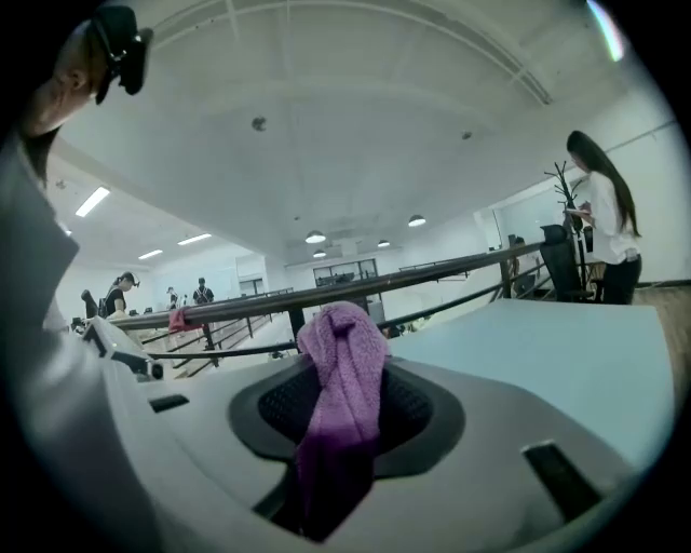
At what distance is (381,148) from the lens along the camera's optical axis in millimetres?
2906

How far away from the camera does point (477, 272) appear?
251.6 centimetres

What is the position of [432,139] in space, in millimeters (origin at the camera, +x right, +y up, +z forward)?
(1799, 2788, 2647)

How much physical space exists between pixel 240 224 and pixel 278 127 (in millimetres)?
2016

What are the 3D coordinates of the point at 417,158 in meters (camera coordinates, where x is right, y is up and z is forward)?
(1.674, 2.715, 3.257)

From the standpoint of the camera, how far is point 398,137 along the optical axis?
2.62 meters

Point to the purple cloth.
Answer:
[343,346]

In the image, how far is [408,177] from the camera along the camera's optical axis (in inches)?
158.91

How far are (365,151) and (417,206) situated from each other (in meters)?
3.50

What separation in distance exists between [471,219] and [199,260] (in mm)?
9159

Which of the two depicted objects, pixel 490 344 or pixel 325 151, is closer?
pixel 490 344

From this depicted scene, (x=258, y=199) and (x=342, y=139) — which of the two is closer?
(x=342, y=139)

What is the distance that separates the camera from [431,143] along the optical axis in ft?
8.99

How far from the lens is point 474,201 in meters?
3.55

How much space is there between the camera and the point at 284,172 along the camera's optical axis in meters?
3.07

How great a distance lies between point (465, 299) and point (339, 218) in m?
5.66

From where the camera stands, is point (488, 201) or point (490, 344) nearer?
point (490, 344)

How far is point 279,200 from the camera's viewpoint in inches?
155.67
